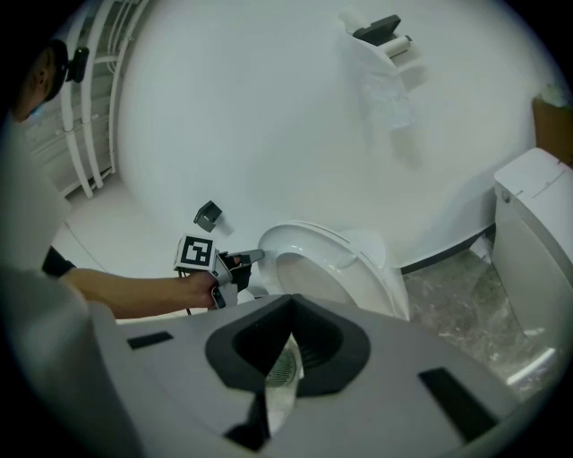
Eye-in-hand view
**Length of the straight line joining the spot at (353, 190) and the spot at (220, 129) in cm? Don't use digits.**
Sixty-three centimetres.

**How much distance lies between the spot at (272, 175) and the spot at (268, 134), point to point in cm? Don't use digits.**
Seventeen centimetres.

**How far away from the viewer does the spot at (256, 258) sit in cm? Don't use digits.**
Thirty-one centimetres.

